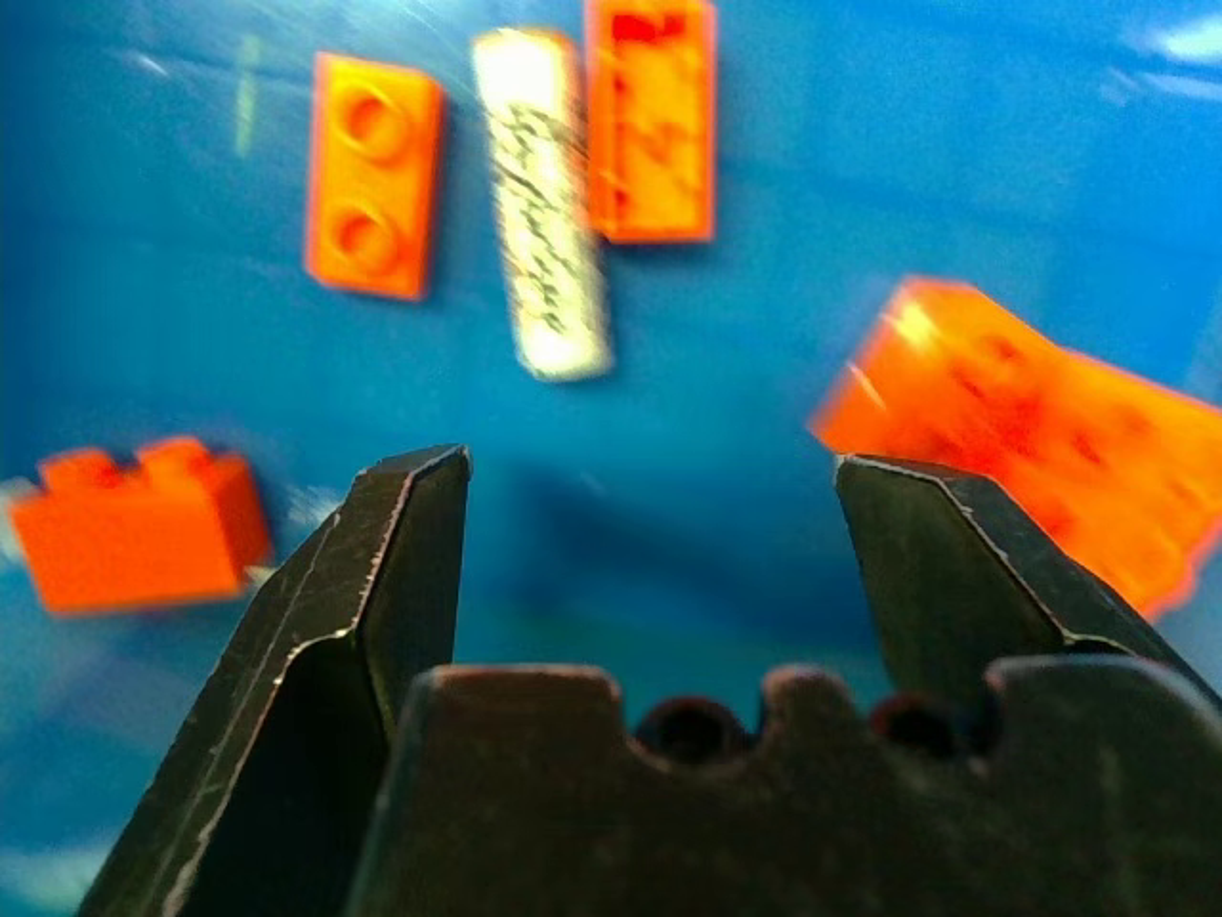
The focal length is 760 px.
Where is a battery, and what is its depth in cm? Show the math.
Pixel: (543, 201)
Endpoints: (495, 210), (584, 199)
Span in the image = sqrt((584 - 495)^2 + (210 - 199)^2) = 90 px
Real span: about 1.3 cm
Distance from the camera = focal length * real span / span in the image = 760 * 1.3 / 90 = 11.0 cm
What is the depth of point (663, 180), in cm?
11.4
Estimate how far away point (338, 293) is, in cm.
12.2
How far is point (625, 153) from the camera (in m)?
0.112
